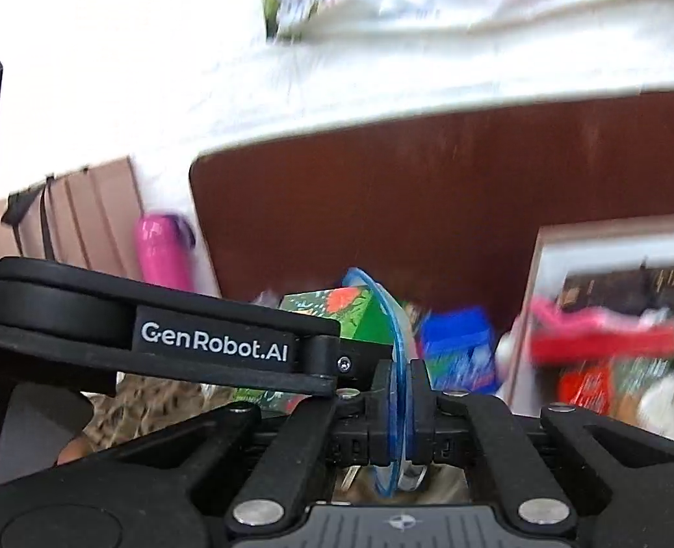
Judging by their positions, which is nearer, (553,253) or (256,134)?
(553,253)

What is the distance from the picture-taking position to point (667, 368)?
24.0 cm

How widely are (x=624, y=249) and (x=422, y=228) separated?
18.7 cm

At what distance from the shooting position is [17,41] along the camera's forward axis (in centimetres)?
69.1

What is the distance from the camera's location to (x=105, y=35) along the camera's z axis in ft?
1.911

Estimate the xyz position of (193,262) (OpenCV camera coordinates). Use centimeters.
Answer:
(-19.0, -1.4, 62.3)

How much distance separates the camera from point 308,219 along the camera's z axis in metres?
0.513

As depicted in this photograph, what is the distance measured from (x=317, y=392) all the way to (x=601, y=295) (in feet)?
0.909

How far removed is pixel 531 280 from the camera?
0.323 meters

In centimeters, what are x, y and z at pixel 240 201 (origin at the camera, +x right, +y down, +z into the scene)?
(-11.3, -8.2, 55.0)

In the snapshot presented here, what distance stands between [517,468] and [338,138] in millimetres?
430

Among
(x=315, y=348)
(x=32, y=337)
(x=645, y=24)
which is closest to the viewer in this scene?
(x=32, y=337)

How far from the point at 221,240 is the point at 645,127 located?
0.476m

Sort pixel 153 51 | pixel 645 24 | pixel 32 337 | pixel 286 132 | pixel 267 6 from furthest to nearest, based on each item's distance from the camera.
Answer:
pixel 153 51, pixel 286 132, pixel 267 6, pixel 645 24, pixel 32 337

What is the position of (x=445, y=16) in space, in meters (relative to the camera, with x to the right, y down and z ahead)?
(0.091, -0.229, 0.381)

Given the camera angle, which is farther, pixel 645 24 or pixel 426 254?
pixel 426 254

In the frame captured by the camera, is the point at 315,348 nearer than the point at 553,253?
Yes

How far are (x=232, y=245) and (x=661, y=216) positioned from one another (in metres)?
0.464

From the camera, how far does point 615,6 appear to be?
0.321 metres

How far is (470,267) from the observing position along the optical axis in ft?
1.450

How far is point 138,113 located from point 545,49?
511mm

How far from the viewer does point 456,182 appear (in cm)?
42.1

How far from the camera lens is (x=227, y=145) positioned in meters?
0.540
